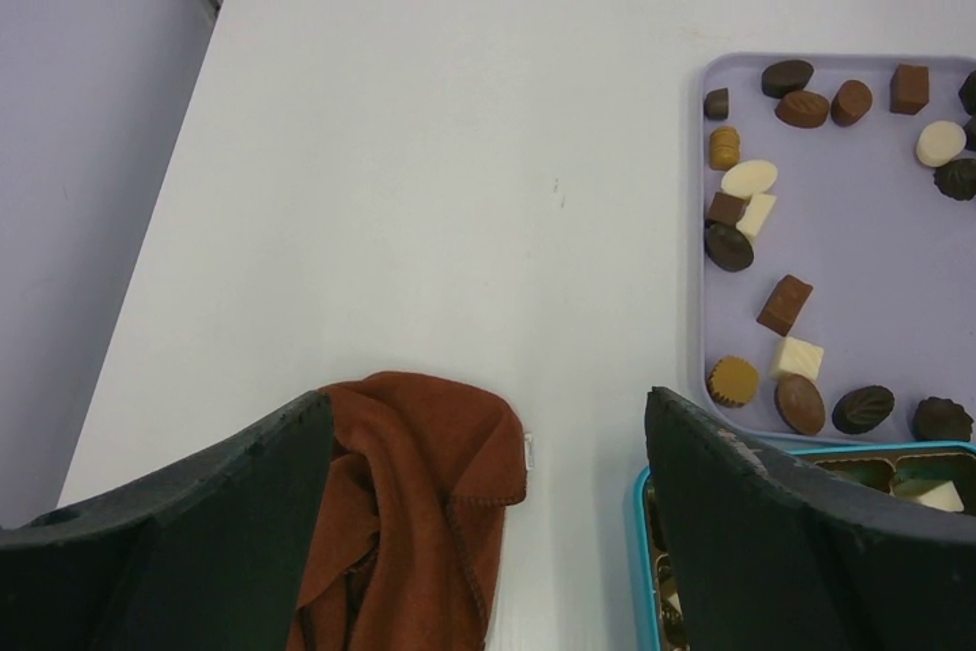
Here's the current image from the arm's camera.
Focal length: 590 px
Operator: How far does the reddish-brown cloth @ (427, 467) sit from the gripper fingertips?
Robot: 22.8 cm
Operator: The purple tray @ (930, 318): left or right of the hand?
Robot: right
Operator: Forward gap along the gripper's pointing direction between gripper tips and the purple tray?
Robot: 15.9 cm
